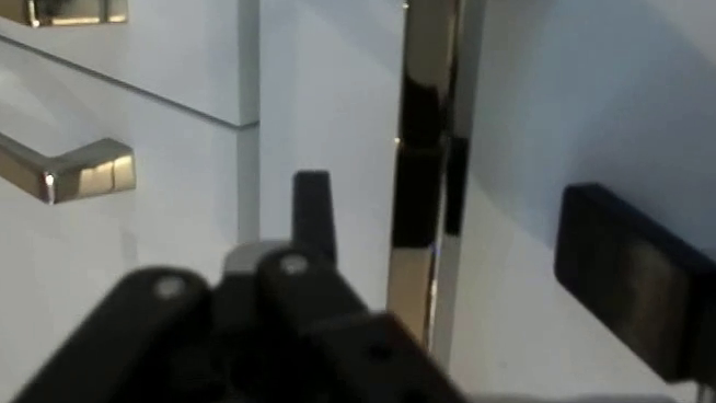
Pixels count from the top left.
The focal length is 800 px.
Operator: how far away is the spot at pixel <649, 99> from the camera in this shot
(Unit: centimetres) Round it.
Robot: The spot at pixel <649, 99> lies at roughly 15 centimeters from the camera.
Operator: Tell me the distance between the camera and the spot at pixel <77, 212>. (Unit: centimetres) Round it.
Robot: The range from the camera to the spot at pixel <77, 212> is 31 centimeters.
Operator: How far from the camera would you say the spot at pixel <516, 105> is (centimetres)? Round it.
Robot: The depth of the spot at pixel <516, 105> is 17 centimeters.
